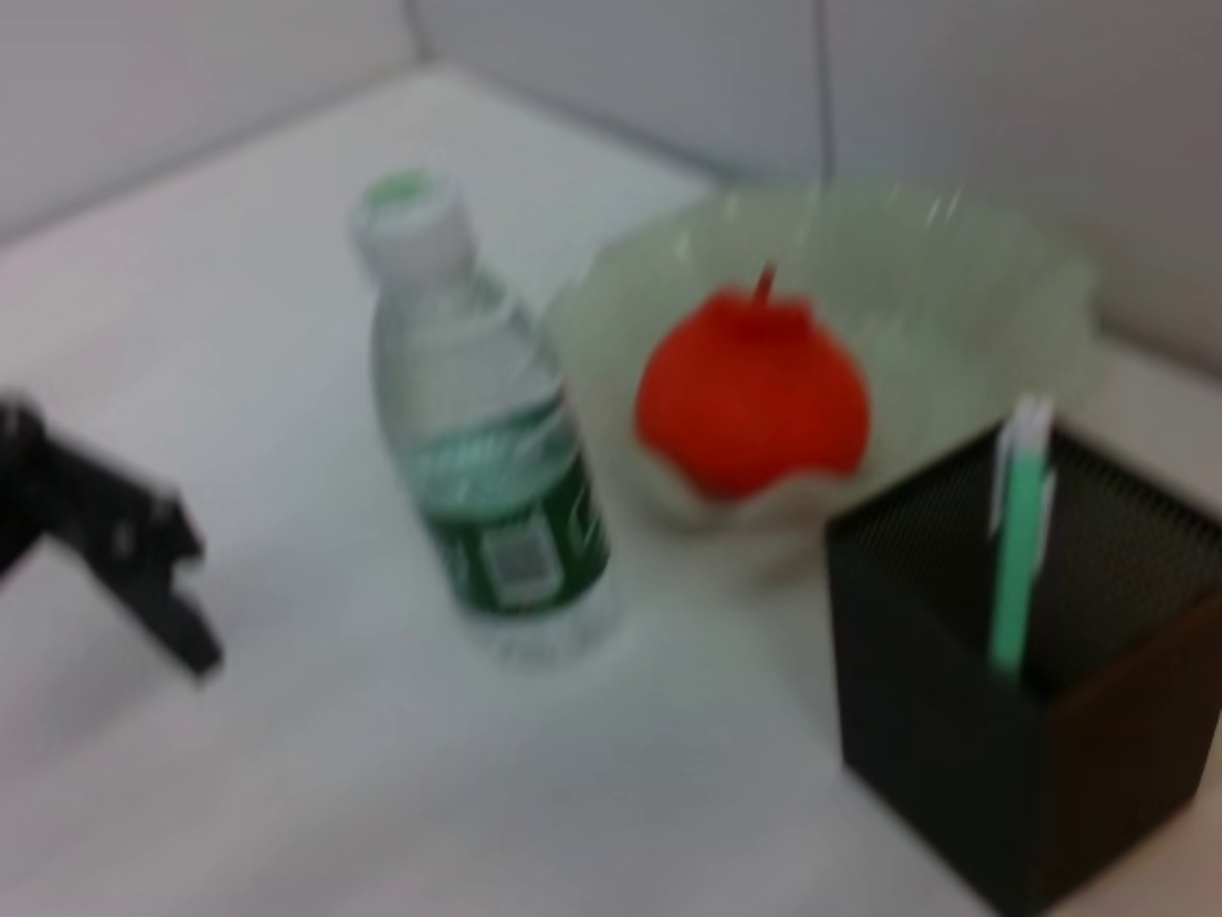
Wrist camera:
what is distance of the pen holder at <1033, 778> to the camera
Options: 8.7 cm | 15.1 cm | 26.1 cm
-> 26.1 cm
Which one is closer up, the bottle at <482, 434> or the fruit plate at <951, 297>?
Options: the bottle | the fruit plate
-> the bottle
How much jaw opening does the bottle at <482, 434> require?
Options: 5.5 cm | 11.8 cm
-> 5.5 cm
Can you measure the fruit plate at <951, 297> to the pen holder at <1033, 778>?
Options: 60.0 cm | 27.8 cm
-> 27.8 cm
